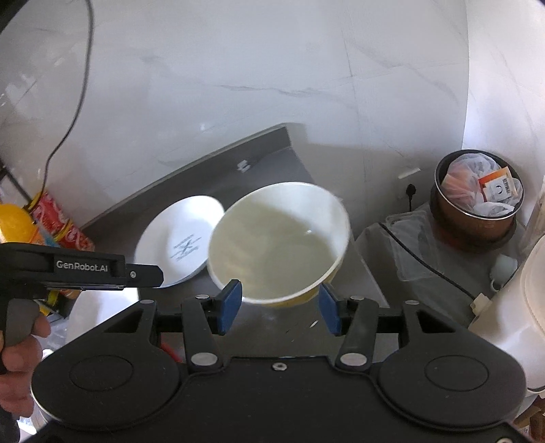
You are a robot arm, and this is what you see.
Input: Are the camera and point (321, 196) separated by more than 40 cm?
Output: no
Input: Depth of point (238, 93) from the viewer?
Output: around 40.5 cm
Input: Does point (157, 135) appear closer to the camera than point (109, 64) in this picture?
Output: no
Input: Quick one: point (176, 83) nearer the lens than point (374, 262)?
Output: yes
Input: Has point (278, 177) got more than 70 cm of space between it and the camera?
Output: no
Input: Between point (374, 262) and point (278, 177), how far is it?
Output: around 31.2 cm
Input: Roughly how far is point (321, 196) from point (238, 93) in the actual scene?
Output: around 27.6 cm
